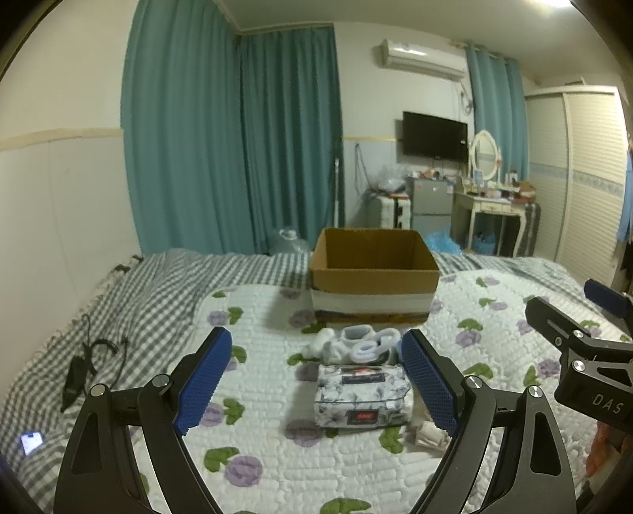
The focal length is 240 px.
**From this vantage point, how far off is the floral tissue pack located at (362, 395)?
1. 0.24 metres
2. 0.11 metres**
1

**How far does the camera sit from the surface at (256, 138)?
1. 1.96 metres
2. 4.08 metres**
1

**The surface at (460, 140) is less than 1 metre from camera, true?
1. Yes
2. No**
2

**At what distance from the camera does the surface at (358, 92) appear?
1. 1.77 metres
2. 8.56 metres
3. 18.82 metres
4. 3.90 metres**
1

